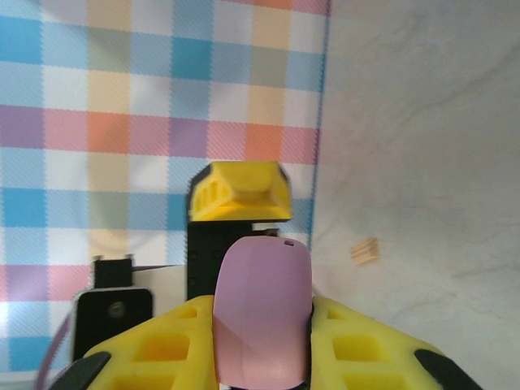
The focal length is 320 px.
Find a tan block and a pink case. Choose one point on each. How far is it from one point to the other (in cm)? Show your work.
Tan block: at (366, 250), depth ≈ 48.8 cm
Pink case: at (263, 313), depth ≈ 7.6 cm
Difference in the image plane ≈ 17.6 cm
Depth difference = 48.8 - 7.6 = 41.2 cm
Straight-line distance = √(difference in the image plane² + depth difference²) = √(17.6² + 41.2²) = 44.8 cm
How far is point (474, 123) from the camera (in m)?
0.31
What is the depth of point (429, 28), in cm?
37.7
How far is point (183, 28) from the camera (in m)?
0.70
